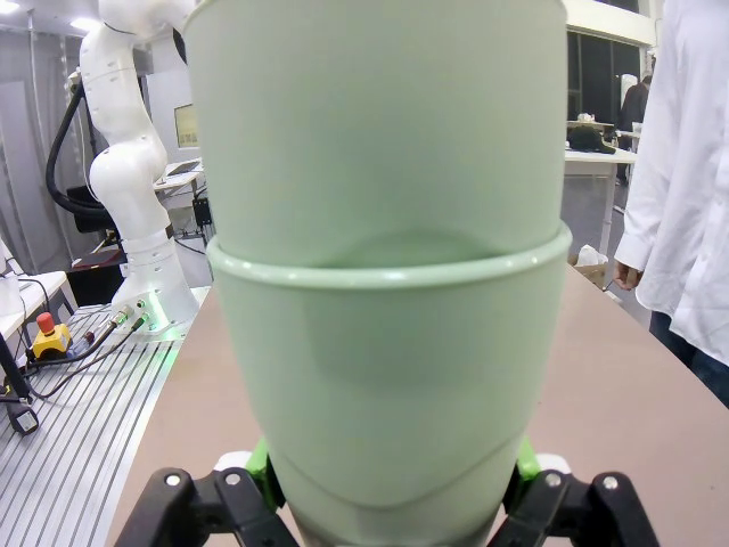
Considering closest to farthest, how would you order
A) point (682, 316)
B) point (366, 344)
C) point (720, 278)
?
point (366, 344), point (720, 278), point (682, 316)

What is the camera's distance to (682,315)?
0.543 metres

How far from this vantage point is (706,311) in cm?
48.4

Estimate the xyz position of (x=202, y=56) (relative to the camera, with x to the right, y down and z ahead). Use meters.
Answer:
(-0.026, -0.036, 0.054)

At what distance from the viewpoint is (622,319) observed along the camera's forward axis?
473 mm

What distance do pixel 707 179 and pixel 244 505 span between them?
2.389 ft

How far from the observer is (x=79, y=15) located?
106.84 inches

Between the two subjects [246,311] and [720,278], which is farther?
[720,278]

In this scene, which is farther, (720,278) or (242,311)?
(720,278)

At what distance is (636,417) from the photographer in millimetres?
320

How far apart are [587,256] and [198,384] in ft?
7.728

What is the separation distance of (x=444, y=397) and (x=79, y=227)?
3.217m

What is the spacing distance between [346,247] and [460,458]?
0.048 meters

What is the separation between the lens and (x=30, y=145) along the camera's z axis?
286.6cm

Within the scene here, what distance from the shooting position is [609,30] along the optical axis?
15.432 feet

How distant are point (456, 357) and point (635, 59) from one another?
741.1 cm

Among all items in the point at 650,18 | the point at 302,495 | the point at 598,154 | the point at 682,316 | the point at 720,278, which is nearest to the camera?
the point at 302,495

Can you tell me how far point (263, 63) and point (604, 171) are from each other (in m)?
2.158

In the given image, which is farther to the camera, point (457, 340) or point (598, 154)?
point (598, 154)

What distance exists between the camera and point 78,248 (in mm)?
3735

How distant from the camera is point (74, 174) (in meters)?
3.627

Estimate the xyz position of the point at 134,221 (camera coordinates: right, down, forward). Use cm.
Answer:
(-44.8, -12.5, 70.4)

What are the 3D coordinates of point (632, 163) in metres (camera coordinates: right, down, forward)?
(1.351, -0.619, 1.695)
